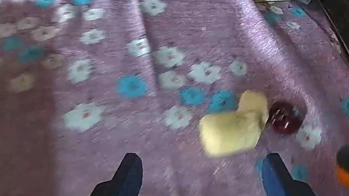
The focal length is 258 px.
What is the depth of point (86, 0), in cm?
22.9
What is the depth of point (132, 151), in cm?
16.4
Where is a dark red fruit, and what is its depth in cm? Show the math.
Position in the image: (283, 117)
Endpoints: (276, 132), (293, 103)
Size in pixels = sqrt((293 - 276)^2 + (132 - 103)^2) = 34 px
Real size: about 2.8 cm
Distance = focal length * real size / size in pixels = 258 * 2.8 / 34 = 21.2 cm
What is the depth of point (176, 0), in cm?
26.4
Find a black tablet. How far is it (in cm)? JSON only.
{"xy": [347, 18], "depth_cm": 32.8}
